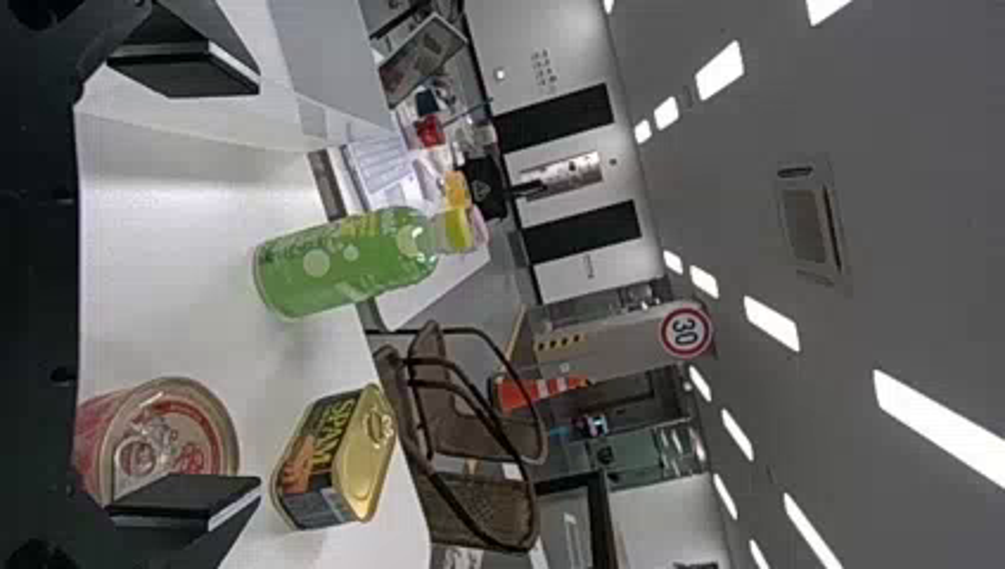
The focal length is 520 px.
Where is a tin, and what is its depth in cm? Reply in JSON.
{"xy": [335, 461], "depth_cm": 32.6}
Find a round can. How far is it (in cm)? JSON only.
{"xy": [176, 430], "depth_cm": 23.6}
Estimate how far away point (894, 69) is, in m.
2.441
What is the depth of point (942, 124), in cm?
223.5
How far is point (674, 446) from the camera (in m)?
8.086
